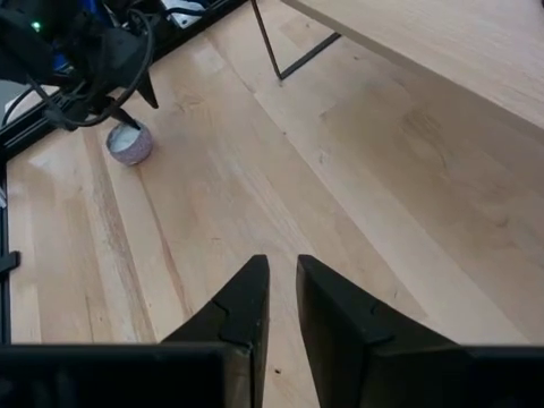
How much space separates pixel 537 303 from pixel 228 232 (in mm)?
279

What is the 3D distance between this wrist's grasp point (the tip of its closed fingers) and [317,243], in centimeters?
26.4

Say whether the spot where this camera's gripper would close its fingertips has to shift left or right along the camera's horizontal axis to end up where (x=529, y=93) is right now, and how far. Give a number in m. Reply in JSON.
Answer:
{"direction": "right", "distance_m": 0.143}

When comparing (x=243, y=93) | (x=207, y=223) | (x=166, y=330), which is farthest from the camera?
(x=243, y=93)

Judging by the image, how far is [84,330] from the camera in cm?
40.0

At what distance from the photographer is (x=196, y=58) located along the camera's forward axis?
589mm

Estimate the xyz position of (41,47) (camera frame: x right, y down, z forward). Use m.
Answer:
(-0.204, -0.139, 0.307)

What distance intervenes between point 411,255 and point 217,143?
0.902 feet

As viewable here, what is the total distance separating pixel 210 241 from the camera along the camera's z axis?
0.408m

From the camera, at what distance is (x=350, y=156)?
0.407 m

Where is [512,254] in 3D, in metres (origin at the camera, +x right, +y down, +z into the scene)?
(0.197, 0.041, 0.314)

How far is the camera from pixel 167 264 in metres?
0.410

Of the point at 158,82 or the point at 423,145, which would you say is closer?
the point at 423,145

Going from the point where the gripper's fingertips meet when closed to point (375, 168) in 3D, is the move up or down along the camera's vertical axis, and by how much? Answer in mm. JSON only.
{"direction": "up", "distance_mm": 56}

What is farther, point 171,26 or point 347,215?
point 171,26

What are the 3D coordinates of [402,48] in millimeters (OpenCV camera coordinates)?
(91, -109, 263)

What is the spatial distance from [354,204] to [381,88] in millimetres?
157

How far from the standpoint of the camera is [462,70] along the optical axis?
238 mm

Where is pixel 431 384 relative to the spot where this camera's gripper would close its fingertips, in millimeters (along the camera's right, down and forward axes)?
(16, 2, -67)

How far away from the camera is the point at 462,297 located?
30.8 centimetres

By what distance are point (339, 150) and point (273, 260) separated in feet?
0.475

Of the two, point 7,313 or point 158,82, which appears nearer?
point 7,313

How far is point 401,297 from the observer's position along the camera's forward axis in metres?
0.322

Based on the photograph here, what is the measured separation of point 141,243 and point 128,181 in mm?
106

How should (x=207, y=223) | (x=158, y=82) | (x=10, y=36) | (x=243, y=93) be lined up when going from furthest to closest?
(x=158, y=82) → (x=243, y=93) → (x=207, y=223) → (x=10, y=36)

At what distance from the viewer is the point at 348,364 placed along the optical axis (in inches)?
2.63

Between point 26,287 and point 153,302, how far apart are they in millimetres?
208
